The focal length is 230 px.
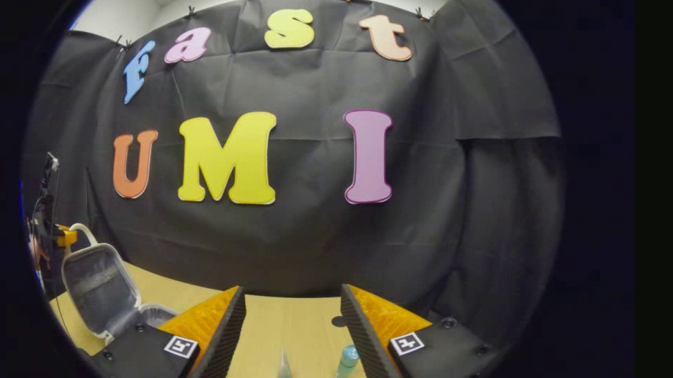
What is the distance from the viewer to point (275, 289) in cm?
69.1

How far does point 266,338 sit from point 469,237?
2.774 feet

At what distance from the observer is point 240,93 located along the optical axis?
665mm

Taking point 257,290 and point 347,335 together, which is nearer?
point 347,335

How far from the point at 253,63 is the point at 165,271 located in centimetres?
100.7

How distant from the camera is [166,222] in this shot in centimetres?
65.9

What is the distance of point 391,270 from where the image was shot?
75.3cm

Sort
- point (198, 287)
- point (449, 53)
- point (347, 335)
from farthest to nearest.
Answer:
point (449, 53) > point (198, 287) > point (347, 335)

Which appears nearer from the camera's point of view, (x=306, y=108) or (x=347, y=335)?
(x=347, y=335)

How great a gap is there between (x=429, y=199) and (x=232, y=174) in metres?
0.690

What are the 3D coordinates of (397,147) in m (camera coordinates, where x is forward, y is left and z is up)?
(0.711, -0.203, 0.150)

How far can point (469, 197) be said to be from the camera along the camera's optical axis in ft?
2.710

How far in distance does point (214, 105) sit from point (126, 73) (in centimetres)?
77.2

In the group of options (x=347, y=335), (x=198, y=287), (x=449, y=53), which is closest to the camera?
(x=347, y=335)

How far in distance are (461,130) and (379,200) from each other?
515 millimetres

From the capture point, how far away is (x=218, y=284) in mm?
671

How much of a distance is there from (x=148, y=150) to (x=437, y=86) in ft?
4.073

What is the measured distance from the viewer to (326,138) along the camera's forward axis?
66.7 centimetres

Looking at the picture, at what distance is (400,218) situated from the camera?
748mm

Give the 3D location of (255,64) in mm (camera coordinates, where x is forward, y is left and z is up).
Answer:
(673, 273, 527)

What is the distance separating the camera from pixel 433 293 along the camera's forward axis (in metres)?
0.825

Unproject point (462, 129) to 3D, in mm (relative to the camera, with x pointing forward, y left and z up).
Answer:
(796, -536, 270)
